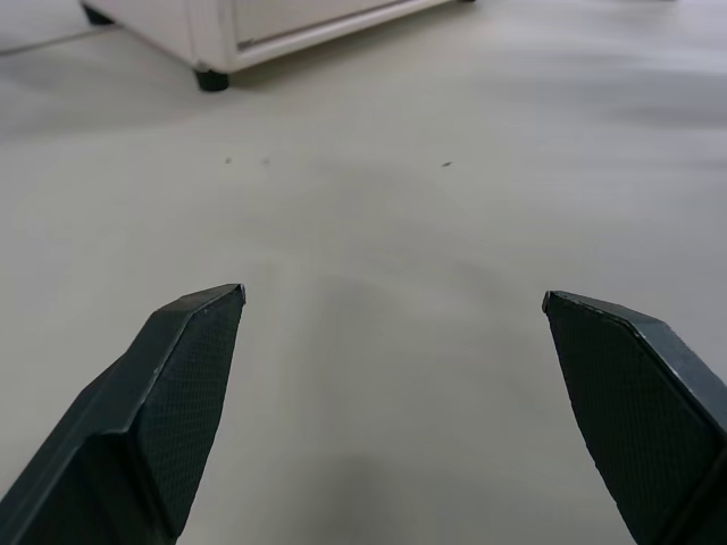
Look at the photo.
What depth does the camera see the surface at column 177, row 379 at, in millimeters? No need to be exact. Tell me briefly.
66 millimetres from the camera.

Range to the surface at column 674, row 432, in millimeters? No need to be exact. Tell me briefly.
Somewhere near 61 millimetres.

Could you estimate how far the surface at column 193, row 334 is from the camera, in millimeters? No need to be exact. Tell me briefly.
Its depth is about 72 millimetres.

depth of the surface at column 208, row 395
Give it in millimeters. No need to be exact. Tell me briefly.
77 millimetres, roughly.

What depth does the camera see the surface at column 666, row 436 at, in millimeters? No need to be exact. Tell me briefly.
About 62 millimetres from the camera.

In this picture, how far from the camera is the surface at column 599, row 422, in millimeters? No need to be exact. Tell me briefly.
Roughly 78 millimetres.

